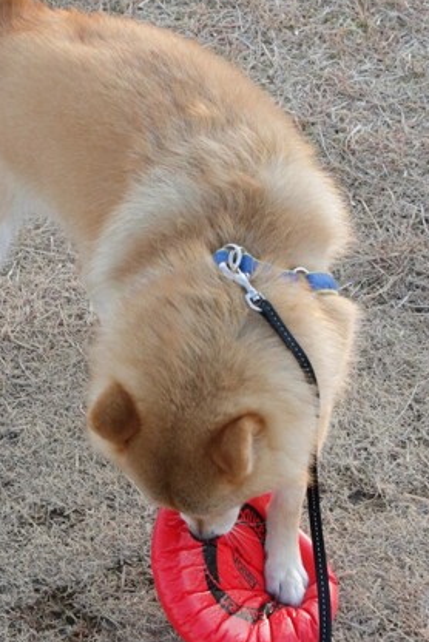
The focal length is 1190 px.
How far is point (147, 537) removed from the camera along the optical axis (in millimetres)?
2938

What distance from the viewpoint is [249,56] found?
166 inches

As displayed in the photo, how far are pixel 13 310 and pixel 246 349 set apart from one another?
141 cm

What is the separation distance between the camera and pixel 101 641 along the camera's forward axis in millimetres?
2731

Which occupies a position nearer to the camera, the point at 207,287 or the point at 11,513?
the point at 207,287

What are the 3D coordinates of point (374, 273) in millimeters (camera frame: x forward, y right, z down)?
(3550, 475, -142)

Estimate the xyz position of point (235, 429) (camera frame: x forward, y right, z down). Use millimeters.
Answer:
(2068, 35, 185)

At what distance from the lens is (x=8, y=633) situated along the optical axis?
2.72 metres

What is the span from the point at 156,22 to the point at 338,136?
0.89 meters

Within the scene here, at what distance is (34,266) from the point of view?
3593 millimetres

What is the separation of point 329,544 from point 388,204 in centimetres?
125

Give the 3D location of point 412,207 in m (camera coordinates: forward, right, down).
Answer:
(3.74, 0.62, -0.36)

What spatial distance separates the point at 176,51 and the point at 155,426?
1.01 metres

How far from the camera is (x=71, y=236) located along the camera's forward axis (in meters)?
2.80

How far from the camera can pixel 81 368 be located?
3.32 meters

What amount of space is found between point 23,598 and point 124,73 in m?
1.22

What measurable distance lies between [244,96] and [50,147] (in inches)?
18.1

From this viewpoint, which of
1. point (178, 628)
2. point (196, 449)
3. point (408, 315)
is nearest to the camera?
point (196, 449)

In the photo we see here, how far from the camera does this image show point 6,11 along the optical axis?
2903 mm

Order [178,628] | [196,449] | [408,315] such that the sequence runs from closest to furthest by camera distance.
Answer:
[196,449]
[178,628]
[408,315]

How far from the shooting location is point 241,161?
8.32 ft

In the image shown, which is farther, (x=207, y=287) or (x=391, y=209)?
(x=391, y=209)

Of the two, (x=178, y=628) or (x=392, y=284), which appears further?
(x=392, y=284)
